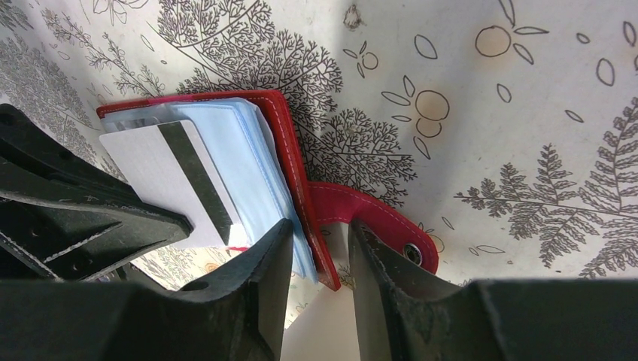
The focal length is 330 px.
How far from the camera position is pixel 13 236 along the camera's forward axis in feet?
0.56

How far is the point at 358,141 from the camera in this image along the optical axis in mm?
124

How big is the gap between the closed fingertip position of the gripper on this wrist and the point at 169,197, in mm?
92

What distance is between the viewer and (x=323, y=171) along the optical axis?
5.61 inches

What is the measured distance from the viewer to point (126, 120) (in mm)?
168

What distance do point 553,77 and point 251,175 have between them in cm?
11.5

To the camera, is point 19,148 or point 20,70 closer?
point 19,148

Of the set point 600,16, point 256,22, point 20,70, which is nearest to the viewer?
point 600,16

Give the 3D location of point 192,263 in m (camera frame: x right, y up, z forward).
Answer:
(-0.113, -0.069, 0.283)

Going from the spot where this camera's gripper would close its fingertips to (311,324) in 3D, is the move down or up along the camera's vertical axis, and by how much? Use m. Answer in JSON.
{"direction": "down", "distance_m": 0.050}

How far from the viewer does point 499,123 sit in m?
0.10

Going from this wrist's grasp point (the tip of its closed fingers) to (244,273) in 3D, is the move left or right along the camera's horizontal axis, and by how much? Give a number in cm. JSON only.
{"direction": "left", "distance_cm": 1.9}

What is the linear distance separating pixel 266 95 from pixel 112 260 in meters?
0.15

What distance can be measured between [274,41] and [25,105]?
10.98 inches

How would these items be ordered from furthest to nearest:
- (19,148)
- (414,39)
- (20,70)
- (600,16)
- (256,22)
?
(20,70)
(19,148)
(256,22)
(414,39)
(600,16)

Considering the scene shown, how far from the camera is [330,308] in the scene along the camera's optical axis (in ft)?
0.54

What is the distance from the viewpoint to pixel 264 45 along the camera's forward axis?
0.399 feet

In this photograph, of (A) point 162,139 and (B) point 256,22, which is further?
(A) point 162,139

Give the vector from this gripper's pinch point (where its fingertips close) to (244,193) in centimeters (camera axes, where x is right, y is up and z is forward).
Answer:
(-3.8, 1.4, 1.2)

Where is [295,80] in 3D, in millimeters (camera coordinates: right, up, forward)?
(-10, 40, 124)

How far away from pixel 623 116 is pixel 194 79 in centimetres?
15.5

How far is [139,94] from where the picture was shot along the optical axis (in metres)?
0.18

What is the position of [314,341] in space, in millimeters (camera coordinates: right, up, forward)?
(-3, -73, 151)

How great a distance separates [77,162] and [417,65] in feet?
0.65

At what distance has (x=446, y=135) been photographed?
106 mm

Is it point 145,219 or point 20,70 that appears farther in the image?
point 20,70

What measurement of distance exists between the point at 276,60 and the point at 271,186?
5.3 cm
